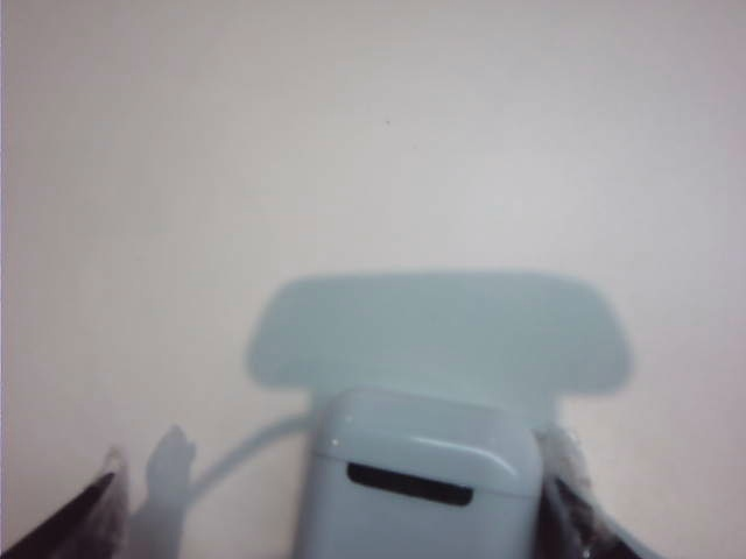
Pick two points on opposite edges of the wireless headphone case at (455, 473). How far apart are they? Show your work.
Physical size ≈ 4.2 cm
Endpoints: (308, 473), (541, 473)
Apparent size = 541 − 308 = 233 px
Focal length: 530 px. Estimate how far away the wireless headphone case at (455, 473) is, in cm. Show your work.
Depth = focal length × physical size / apparent size = 530 × 4.2 / 233 = 9.6 cm
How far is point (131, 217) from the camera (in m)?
0.149
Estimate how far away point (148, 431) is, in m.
0.130
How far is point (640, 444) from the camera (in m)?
0.104
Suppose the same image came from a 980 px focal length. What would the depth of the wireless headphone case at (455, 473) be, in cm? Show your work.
Depth = focal length × physical size / apparent size = 980 × 4.2 / 233 = 17.7 cm
